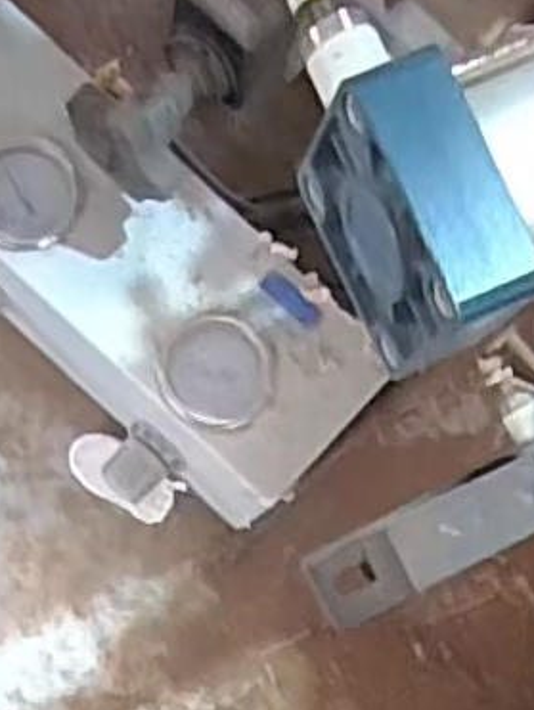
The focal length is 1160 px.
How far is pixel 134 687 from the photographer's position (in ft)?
2.162

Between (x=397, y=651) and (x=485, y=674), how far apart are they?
55 mm

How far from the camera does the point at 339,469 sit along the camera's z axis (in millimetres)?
698

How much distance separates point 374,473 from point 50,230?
0.808 ft

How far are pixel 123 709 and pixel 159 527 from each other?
0.109 meters

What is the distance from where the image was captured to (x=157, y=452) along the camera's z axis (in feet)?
2.035

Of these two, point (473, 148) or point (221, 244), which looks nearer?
point (473, 148)

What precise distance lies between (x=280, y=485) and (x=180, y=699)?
0.166 m

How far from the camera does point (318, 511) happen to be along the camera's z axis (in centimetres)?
69.2

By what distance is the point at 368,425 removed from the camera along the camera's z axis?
2.318 feet

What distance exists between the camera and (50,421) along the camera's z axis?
68.2 centimetres

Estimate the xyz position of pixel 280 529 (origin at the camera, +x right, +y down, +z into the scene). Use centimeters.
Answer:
(0.8, 10.4, 68.7)

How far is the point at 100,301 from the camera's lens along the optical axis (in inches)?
22.95

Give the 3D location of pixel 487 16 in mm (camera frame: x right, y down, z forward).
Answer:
(88, -134, 502)

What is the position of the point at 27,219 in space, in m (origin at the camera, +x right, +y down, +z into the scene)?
(-0.119, -0.066, 0.590)

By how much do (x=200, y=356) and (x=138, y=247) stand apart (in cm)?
6.2

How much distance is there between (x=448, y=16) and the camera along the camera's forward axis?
0.507 meters

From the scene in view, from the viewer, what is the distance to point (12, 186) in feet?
1.937

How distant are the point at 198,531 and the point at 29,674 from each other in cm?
13.0
